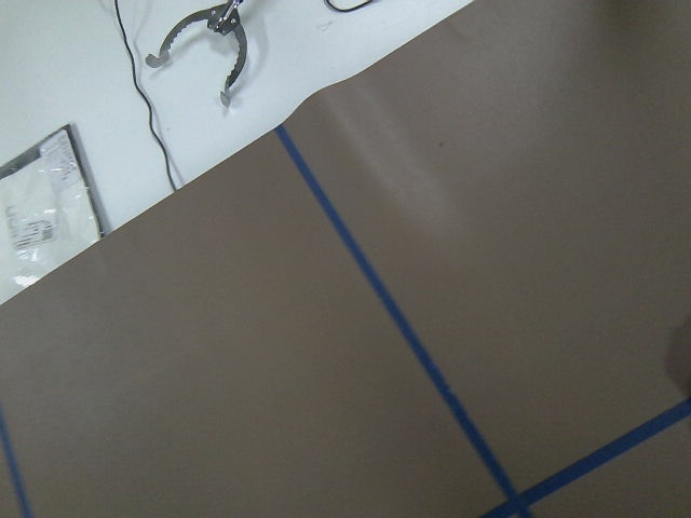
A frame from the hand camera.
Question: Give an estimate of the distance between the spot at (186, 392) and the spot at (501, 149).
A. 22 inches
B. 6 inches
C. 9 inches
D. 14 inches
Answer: D.

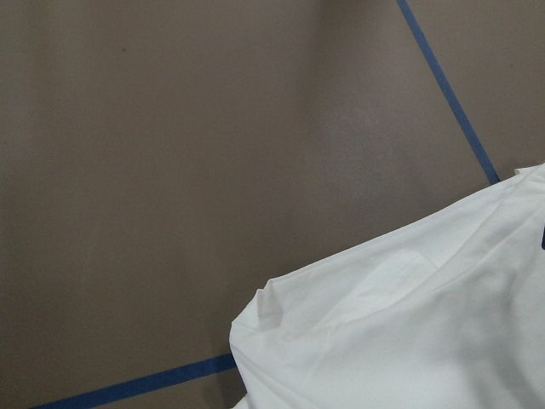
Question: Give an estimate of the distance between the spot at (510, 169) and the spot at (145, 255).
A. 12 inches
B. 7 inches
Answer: A.

